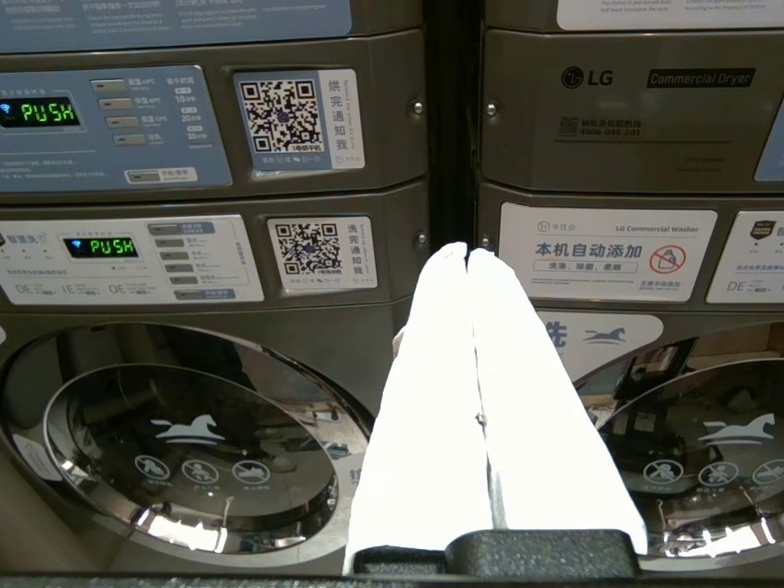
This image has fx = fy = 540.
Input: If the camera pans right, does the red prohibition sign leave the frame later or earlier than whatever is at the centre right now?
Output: later
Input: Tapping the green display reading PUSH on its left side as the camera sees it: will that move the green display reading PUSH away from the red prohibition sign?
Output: no
